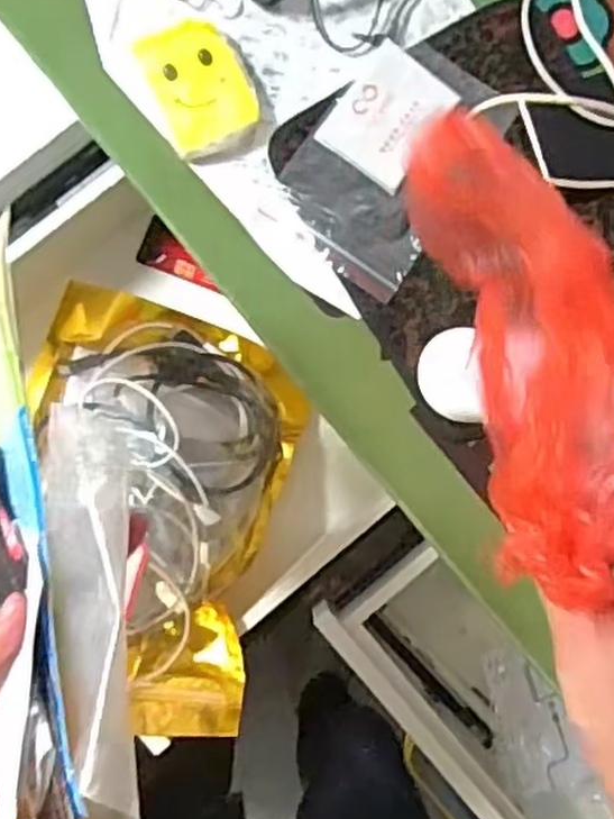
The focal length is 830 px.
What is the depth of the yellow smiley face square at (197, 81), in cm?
50.5
